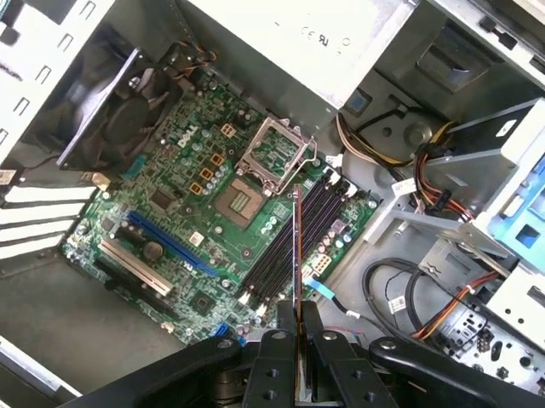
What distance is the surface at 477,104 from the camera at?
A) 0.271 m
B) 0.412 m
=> A
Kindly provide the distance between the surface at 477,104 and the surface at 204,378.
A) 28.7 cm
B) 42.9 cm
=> A
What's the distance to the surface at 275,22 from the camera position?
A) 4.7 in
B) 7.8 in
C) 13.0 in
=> B
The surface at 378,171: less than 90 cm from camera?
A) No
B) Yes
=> B
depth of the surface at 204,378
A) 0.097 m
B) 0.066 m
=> A
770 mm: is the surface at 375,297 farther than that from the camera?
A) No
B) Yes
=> A
